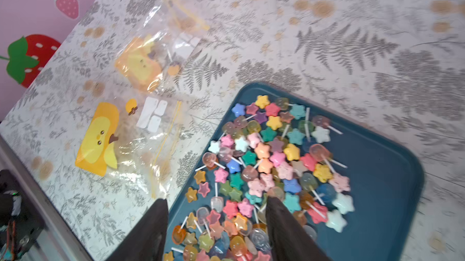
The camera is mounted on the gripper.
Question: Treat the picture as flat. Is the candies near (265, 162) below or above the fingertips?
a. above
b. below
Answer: a.

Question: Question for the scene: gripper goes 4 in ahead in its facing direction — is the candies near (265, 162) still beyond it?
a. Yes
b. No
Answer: a.

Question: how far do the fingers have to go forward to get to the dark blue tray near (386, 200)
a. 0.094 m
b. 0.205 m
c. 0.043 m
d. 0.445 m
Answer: a.

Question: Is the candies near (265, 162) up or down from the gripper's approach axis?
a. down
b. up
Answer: a.

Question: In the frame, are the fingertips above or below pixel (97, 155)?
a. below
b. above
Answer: a.

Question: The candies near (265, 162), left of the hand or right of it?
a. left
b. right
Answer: b.

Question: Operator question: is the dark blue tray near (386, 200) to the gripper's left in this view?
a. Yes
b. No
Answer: b.

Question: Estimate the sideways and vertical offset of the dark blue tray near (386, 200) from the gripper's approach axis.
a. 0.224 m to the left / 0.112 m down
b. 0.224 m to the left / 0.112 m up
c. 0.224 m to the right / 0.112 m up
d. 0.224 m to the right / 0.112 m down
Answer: d.

